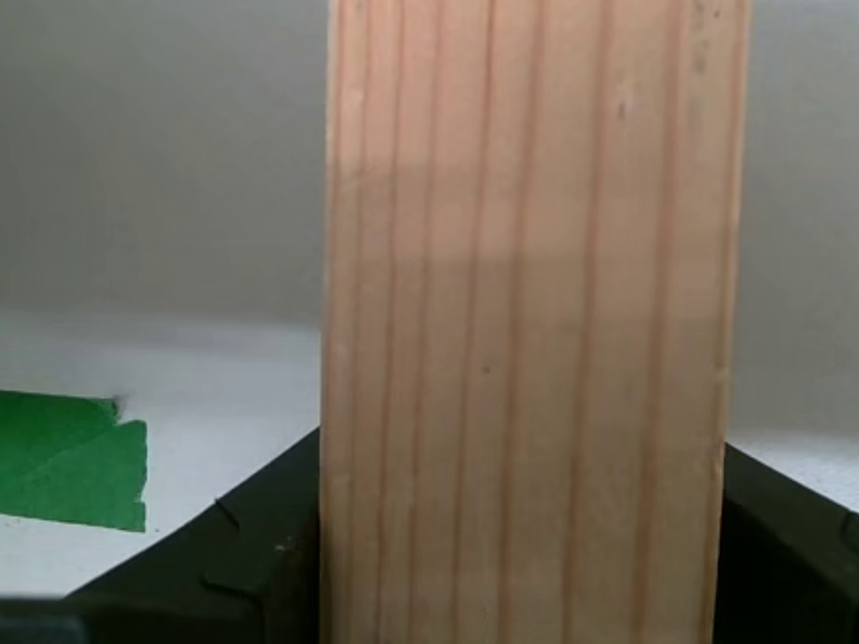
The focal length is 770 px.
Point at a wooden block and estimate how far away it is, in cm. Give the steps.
Position in the image: (538, 93)
Opposite edges: (327, 334), (729, 344)
Span in the image = sqrt((729 - 327)**2 + (344 - 334)**2) = 402 px
Real span ~ 3.7 cm
Distance = focal length * real span / span in the image = 770 * 3.7 / 402 = 7.1 cm
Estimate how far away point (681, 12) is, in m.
0.066
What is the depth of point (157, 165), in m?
0.144
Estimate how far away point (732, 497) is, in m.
0.078
